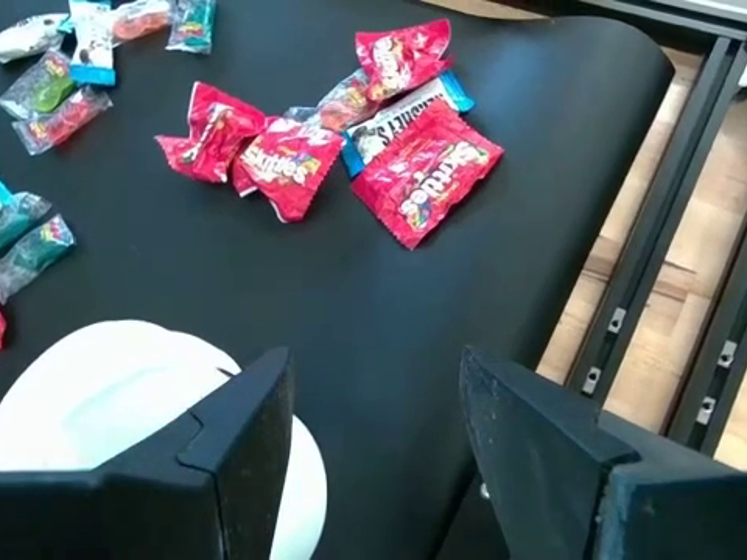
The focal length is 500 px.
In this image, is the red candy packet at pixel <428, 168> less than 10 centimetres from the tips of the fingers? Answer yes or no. No.
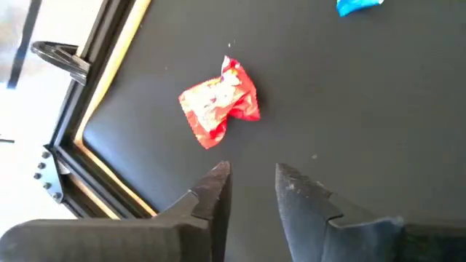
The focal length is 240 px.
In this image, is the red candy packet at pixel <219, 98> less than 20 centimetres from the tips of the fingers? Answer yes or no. Yes.
